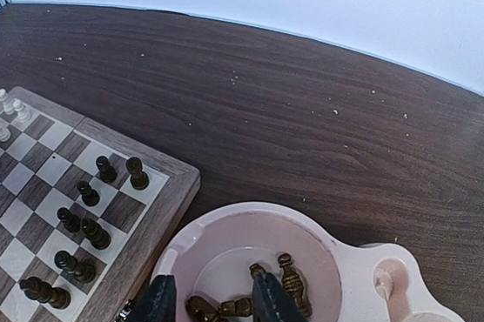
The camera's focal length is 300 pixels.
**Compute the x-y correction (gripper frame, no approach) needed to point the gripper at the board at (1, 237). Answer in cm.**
Left: 19.3 centimetres, down: 8.8 centimetres.

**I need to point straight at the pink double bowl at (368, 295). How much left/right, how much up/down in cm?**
Right: 11.1 centimetres, down: 8.7 centimetres.

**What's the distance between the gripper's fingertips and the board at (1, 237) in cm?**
Approx. 23.1 centimetres.

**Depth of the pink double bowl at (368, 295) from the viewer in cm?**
Approx. 16.6 centimetres.

